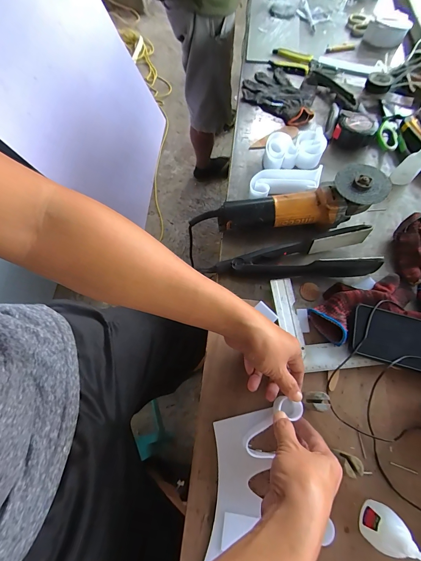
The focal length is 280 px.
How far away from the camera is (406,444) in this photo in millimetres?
396

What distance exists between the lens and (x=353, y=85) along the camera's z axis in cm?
71.6

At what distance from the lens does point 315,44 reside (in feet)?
2.603

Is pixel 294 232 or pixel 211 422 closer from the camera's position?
pixel 211 422

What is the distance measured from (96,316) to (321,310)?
362mm

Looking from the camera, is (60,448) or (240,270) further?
(240,270)

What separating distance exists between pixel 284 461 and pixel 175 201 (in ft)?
4.344

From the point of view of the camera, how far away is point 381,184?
1.543ft

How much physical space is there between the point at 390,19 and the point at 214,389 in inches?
41.91

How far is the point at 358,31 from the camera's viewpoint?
0.805 metres

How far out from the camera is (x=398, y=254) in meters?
0.515

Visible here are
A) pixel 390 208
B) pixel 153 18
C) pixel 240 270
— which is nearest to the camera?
pixel 240 270

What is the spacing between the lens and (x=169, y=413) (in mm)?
1095

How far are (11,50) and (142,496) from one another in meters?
1.169

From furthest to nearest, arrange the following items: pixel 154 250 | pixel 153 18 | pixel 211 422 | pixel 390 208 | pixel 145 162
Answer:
pixel 153 18 > pixel 145 162 > pixel 390 208 > pixel 211 422 > pixel 154 250

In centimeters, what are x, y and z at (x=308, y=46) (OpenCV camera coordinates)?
(27.7, -66.1, 79.8)

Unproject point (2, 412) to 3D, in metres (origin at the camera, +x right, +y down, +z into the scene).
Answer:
(-0.194, 0.123, 0.264)

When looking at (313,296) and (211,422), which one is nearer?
(211,422)

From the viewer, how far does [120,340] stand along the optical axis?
455 millimetres

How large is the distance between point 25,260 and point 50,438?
8.68 inches

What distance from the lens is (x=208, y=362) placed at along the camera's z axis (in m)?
0.433

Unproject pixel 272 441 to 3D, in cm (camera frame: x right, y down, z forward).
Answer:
(8.4, 22.0, 38.6)
